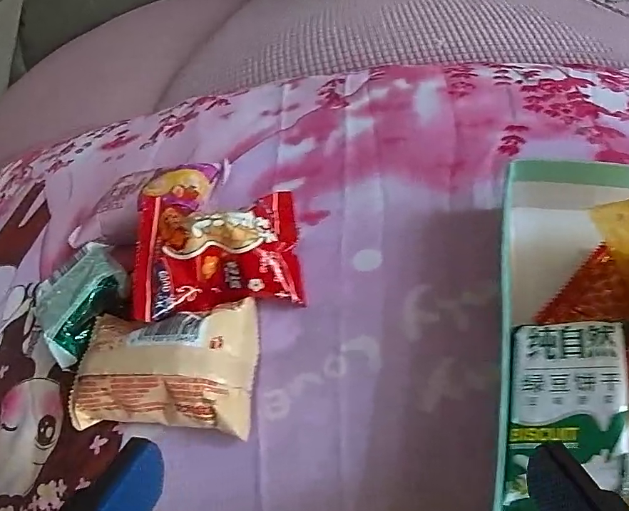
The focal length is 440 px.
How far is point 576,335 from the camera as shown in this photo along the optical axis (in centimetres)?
12.6

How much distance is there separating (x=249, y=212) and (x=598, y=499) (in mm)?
176

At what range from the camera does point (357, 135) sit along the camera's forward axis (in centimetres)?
26.9

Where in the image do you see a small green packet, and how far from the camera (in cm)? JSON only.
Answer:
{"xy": [76, 301], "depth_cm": 21.4}

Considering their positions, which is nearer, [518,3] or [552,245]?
[552,245]

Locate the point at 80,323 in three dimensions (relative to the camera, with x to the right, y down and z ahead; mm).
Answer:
(-129, 34, 215)

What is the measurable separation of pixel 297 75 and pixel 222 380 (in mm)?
289

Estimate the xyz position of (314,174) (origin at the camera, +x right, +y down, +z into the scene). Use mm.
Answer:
(0, -48, 257)

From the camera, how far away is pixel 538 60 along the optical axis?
0.294 meters

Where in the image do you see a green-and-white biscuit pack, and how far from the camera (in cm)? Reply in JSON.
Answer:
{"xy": [573, 388], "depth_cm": 11.6}

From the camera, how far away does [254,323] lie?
0.645 feet

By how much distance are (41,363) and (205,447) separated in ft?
0.454

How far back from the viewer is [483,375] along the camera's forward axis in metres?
0.157

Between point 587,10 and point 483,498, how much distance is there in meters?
0.430

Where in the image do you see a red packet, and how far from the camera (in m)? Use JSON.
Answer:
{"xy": [215, 255], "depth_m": 0.198}

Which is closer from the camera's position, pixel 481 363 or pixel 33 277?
pixel 481 363

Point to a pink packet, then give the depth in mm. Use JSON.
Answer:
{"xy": [119, 195], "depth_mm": 249}

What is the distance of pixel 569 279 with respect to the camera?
0.167 meters

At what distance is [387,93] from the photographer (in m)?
0.292

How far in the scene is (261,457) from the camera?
16.1 centimetres

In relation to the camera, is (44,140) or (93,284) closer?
(93,284)

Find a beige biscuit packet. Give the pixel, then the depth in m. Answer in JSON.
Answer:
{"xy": [169, 370], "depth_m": 0.164}
